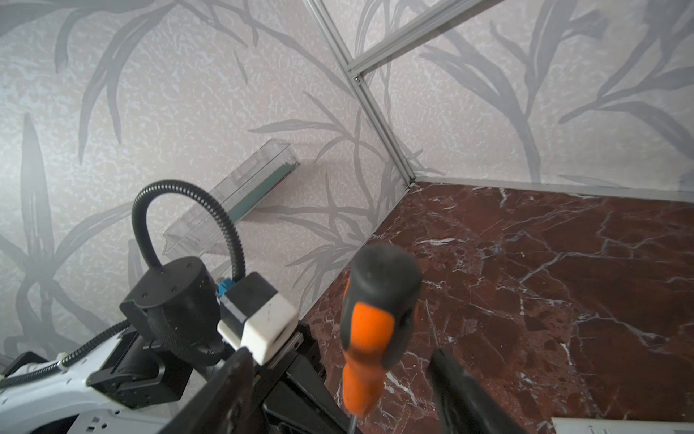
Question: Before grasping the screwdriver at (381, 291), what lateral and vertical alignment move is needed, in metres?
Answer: right 0.016m; up 0.030m

